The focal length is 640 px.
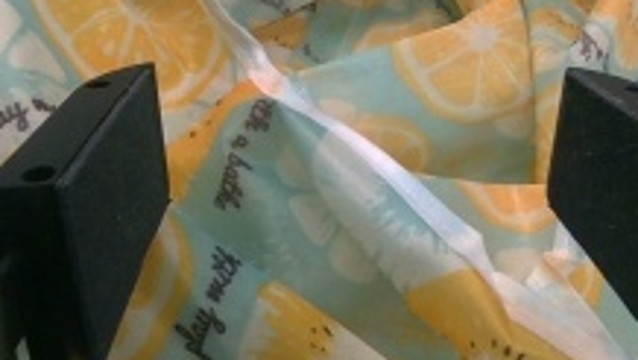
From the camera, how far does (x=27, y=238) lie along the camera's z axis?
72 mm

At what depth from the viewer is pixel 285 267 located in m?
0.127

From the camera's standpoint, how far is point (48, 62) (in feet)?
0.414

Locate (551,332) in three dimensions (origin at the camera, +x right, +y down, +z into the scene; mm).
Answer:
(41, 27, 114)

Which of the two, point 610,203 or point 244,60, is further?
point 244,60

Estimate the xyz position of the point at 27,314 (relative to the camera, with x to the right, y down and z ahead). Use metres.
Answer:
(-0.034, 0.016, 0.075)

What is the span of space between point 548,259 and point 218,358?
7.6cm

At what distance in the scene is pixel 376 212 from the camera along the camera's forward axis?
4.70 inches

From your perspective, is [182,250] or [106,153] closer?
[106,153]

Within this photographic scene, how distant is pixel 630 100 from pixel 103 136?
7.4 cm

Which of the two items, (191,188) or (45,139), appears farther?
(191,188)

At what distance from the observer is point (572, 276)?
147mm

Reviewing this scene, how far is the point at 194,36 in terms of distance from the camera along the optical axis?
160 millimetres

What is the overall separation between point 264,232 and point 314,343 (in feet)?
0.078

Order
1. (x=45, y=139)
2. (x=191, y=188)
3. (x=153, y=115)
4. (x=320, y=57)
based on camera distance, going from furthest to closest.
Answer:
(x=320, y=57), (x=191, y=188), (x=153, y=115), (x=45, y=139)

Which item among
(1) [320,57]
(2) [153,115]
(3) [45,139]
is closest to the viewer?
(3) [45,139]

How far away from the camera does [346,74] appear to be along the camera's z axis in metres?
0.172

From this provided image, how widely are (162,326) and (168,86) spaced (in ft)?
0.214

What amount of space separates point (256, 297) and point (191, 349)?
1.4cm

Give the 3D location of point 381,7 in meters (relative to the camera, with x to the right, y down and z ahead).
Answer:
(0.024, -0.067, 0.241)

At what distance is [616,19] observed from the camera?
0.586 ft

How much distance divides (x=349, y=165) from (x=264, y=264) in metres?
0.026

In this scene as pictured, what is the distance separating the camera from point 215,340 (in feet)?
0.367
